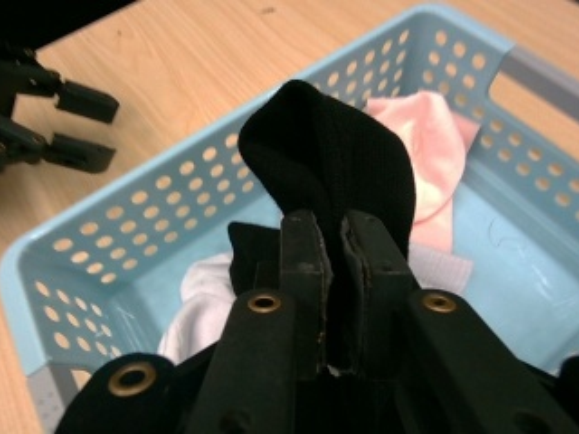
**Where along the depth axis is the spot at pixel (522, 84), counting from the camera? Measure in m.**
0.226 meters

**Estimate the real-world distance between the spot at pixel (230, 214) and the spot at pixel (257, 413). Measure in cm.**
23.0 centimeters

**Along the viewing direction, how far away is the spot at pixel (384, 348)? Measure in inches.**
3.0 inches

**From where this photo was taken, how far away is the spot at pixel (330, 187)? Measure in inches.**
4.8 inches

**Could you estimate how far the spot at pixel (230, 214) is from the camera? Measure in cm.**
27.3 centimeters

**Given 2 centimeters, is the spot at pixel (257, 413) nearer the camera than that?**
no

